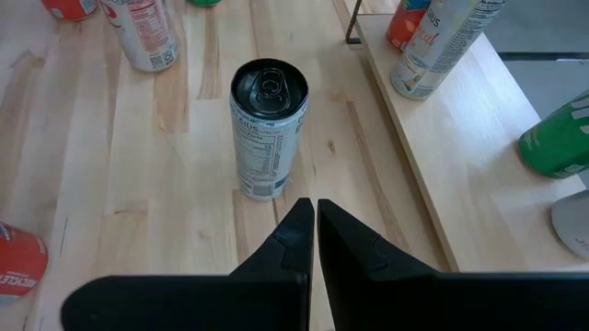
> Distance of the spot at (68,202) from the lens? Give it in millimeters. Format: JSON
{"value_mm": 307}
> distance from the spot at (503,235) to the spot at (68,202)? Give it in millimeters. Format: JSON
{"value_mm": 448}
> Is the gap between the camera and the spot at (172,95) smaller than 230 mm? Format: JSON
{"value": false}
